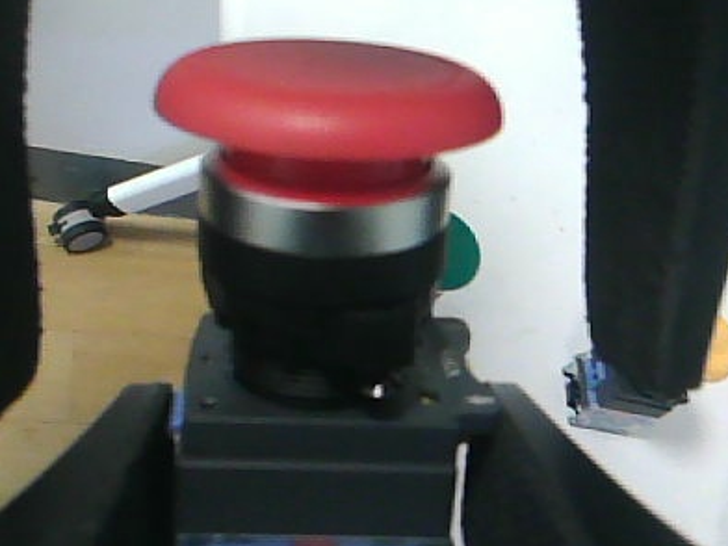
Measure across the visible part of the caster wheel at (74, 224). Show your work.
Physical size ≈ 7.8 cm
Opposite edges: (59, 208), (96, 249)
Apparent size = √((96 - 59)² + (249 - 208)²) = 55 px
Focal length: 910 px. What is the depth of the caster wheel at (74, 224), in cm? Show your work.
Depth = focal length × physical size / apparent size = 910 × 7.8 / 55 = 129.1 cm
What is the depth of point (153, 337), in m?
1.256
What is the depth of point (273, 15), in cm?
49.9
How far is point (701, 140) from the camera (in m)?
0.099
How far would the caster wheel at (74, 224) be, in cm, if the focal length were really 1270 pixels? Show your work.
Depth = focal length × physical size / apparent size = 1270 × 7.8 / 55 = 180.1 cm
